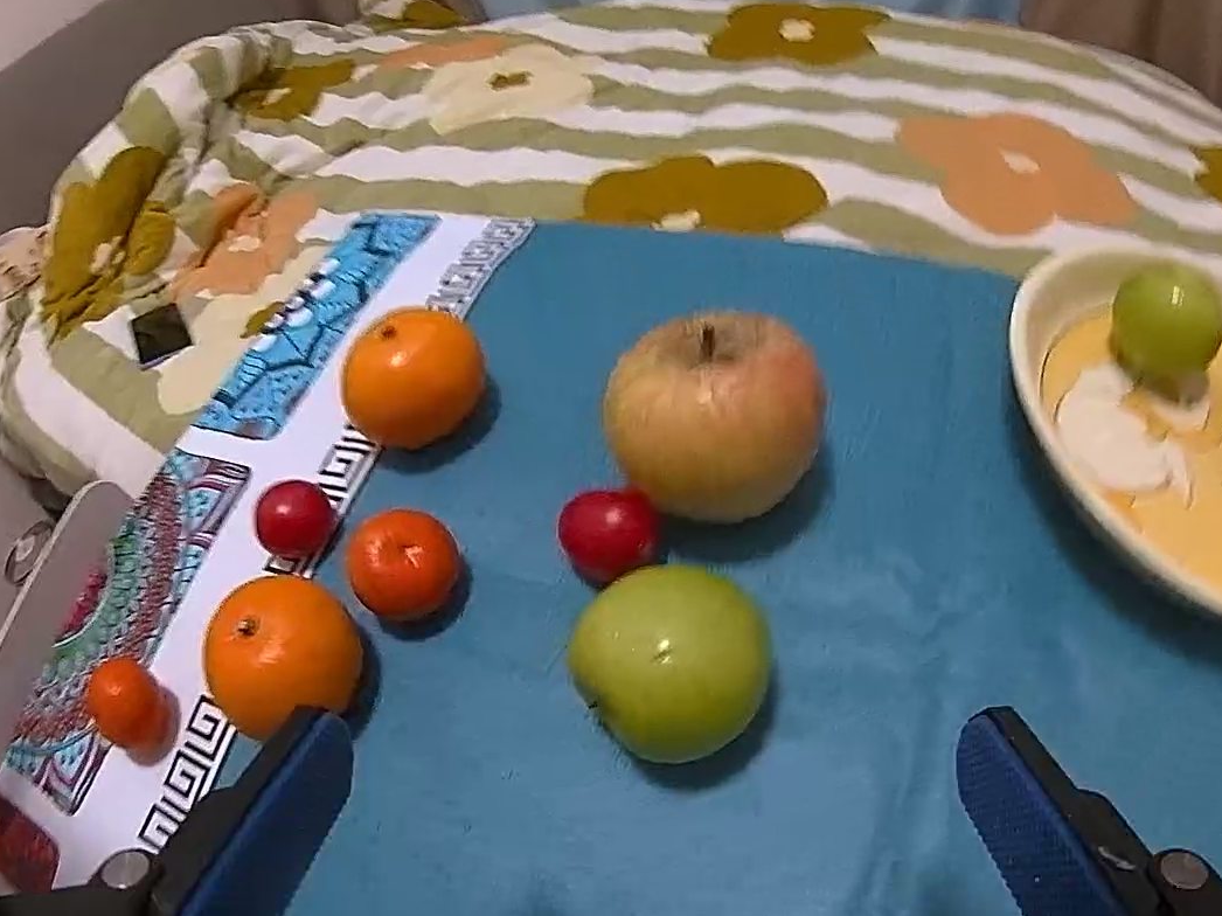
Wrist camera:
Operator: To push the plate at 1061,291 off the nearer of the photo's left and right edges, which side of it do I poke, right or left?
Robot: left
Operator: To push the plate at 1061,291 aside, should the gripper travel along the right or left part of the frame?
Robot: right
